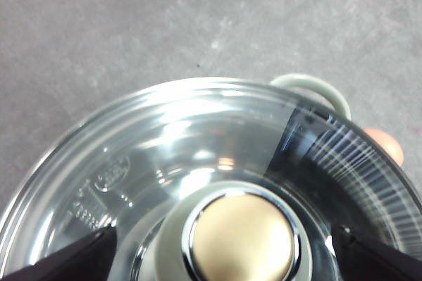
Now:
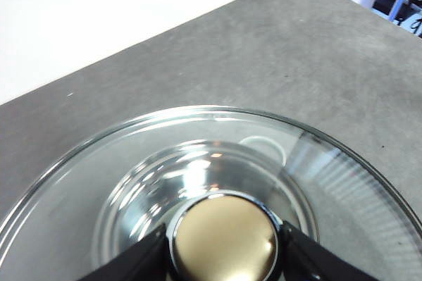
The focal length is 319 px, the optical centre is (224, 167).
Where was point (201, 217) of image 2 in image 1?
moved
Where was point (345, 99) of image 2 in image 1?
[395, 21]
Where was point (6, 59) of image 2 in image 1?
out of view
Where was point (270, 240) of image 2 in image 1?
moved
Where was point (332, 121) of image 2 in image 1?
[380, 53]
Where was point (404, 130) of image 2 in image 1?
out of view
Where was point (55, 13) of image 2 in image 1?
out of view
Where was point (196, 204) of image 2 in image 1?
moved
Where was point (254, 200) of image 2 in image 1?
moved
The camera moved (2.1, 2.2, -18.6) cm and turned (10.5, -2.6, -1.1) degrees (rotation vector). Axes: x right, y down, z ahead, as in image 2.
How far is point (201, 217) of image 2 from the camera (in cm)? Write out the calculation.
Match in image 1: it moved, so can't triangulate
Estimated depth ≈ 11.4 cm
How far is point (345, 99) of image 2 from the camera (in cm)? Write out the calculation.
Match in image 1: (395, 21)
Lens distortion: small
Without the rotation = (395, 21) rotated by (-10.5, 2.6, 1.1) degrees = (405, 87)
Disparity in x = 405 − 345 = 60 px
Pixels from centre = 405 − 224 = 181 px
Depth = (focal length × move right − pixels from centre × move ahead) / disparity = (319 × 2.1 − 181 × (-18.6)) / 60 = (669.9 − (-3366.6)) / 60 = 4036.5 / 60 = 67.3 cm
